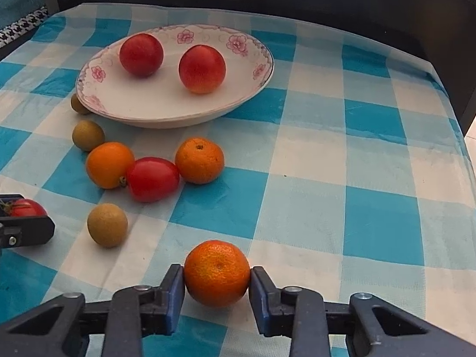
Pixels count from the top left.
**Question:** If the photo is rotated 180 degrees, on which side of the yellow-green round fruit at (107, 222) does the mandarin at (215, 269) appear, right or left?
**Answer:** left

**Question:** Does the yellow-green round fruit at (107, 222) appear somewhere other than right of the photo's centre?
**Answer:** yes

